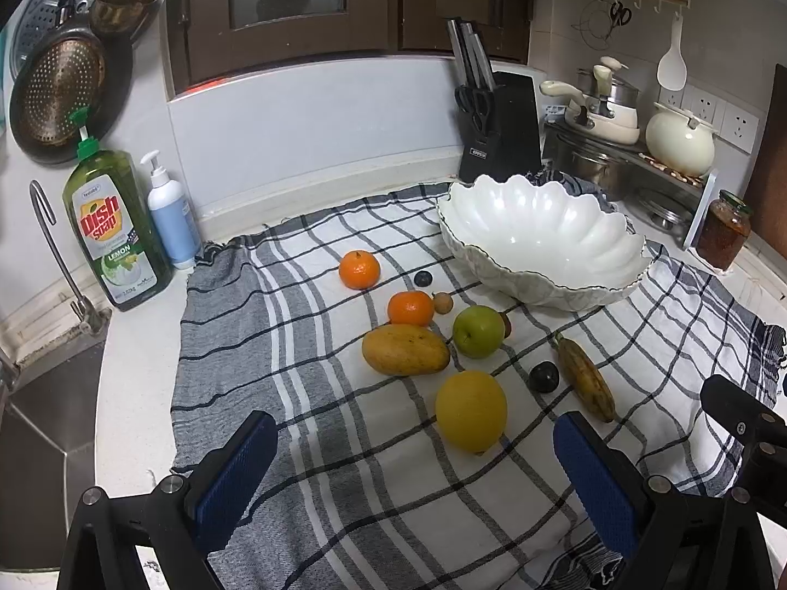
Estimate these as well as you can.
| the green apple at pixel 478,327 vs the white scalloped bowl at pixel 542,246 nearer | green apple |
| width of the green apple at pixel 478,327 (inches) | 2 |
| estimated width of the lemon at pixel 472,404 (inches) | 2 |
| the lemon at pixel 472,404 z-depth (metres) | 0.23 |
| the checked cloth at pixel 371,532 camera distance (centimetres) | 20 |
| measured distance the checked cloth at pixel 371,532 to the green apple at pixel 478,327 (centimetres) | 19 |
